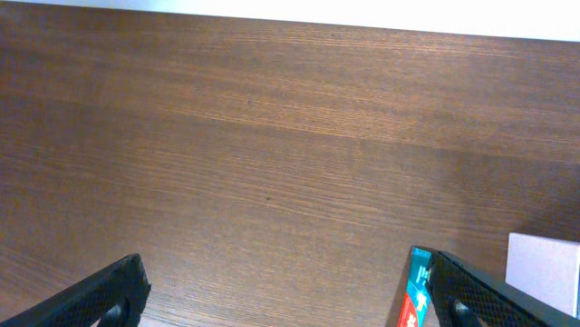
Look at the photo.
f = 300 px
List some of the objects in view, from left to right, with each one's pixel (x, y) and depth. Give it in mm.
teal and red marker: [417, 299], 322 mm
white box: [546, 270], 262 mm

